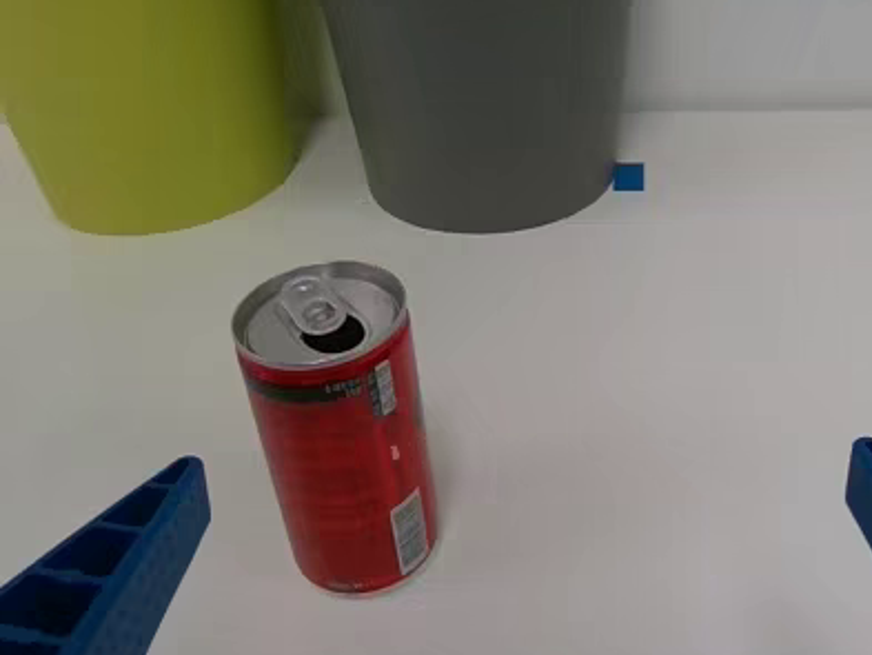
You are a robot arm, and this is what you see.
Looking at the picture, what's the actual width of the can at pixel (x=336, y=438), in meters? It measures about 0.050 meters.
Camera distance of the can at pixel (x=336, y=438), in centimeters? The camera is 25.4 centimeters from the can at pixel (x=336, y=438).
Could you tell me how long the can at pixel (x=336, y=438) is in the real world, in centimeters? About 11.0 centimeters.
